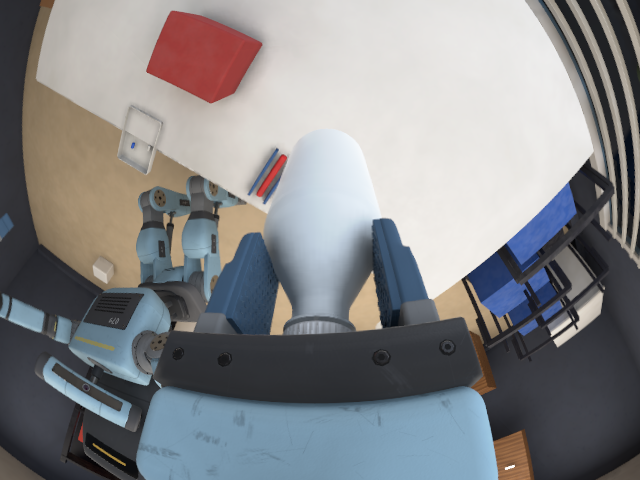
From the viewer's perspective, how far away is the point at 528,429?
1787mm

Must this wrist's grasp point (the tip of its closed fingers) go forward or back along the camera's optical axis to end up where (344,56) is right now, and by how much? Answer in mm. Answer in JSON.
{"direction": "forward", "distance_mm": 303}

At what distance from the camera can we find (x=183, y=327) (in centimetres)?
221.7

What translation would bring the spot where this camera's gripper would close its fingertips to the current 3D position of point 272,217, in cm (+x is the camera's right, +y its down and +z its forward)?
(-2.6, -1.9, 0.1)

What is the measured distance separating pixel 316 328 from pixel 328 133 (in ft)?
0.549

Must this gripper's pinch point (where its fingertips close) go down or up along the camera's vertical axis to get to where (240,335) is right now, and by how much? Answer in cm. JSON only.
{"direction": "down", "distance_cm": 2.1}

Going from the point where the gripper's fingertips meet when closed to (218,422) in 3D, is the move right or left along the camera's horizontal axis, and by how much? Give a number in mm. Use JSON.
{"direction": "left", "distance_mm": 25}

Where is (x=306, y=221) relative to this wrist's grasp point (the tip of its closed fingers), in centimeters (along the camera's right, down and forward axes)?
(-0.7, -1.6, -1.3)

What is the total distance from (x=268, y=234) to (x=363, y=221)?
0.051 metres

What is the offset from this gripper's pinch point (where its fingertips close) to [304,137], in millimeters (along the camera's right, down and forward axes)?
(-14, -99, 79)

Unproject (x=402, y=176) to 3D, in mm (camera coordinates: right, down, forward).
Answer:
(216, -167, 615)

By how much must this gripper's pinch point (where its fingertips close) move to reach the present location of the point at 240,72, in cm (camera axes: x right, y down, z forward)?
(-16.6, -35.6, 28.9)

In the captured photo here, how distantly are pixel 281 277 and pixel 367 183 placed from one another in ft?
0.264

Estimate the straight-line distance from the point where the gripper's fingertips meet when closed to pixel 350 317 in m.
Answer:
2.519

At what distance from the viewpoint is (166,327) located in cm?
67.8

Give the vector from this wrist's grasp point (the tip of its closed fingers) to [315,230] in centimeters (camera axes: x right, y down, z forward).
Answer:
(-0.3, -1.2, -1.5)

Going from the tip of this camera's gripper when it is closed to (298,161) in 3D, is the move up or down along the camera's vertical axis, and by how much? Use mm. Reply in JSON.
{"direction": "up", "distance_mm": 61}

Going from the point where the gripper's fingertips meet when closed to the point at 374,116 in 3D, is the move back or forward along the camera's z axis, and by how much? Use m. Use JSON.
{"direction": "forward", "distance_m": 0.389}

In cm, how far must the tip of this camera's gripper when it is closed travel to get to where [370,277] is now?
204.5

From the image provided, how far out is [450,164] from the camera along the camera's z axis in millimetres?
583
